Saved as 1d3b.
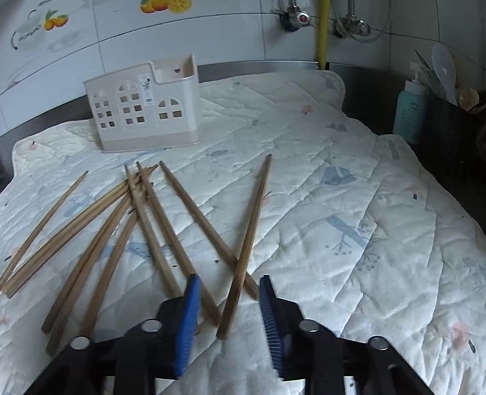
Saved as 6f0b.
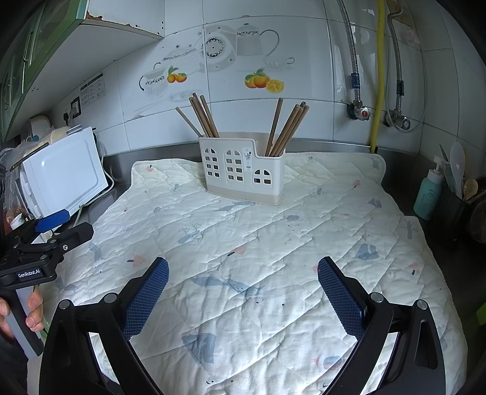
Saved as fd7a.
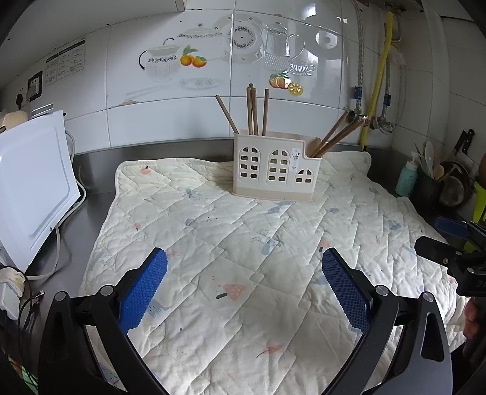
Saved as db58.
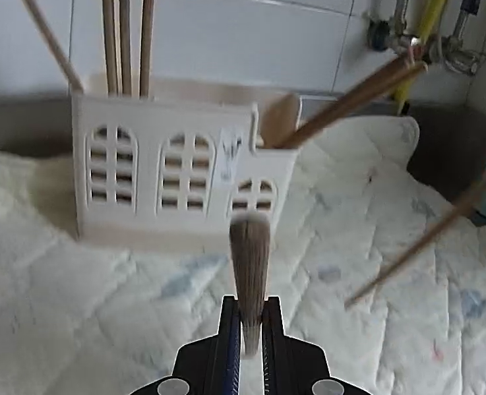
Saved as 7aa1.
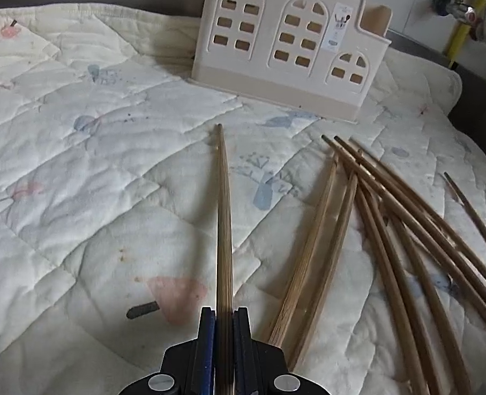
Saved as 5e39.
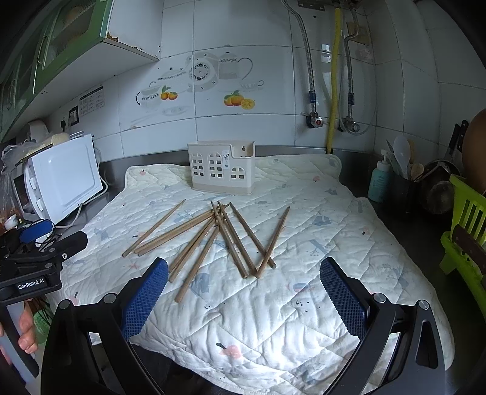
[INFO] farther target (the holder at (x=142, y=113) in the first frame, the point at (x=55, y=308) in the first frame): The holder at (x=142, y=113) in the first frame
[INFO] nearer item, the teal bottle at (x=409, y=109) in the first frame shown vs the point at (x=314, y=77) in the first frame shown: The teal bottle at (x=409, y=109) in the first frame shown
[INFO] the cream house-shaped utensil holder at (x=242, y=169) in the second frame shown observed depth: 16 inches
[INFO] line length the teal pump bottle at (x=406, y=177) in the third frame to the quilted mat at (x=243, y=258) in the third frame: 24 inches
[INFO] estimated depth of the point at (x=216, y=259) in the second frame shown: 11 inches
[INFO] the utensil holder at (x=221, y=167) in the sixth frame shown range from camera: 20 inches
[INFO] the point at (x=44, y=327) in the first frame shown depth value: 5 inches
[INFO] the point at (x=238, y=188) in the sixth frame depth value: 20 inches
